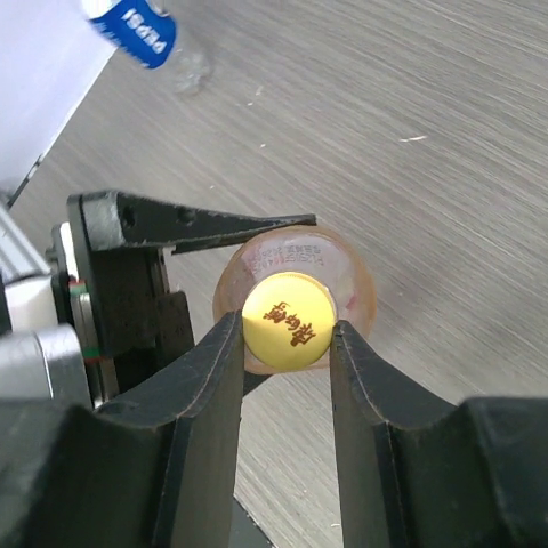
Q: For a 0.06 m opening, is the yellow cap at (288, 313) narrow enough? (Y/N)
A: Y
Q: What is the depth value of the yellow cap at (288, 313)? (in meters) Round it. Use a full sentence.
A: The yellow cap at (288, 313) is at a depth of 0.14 m.
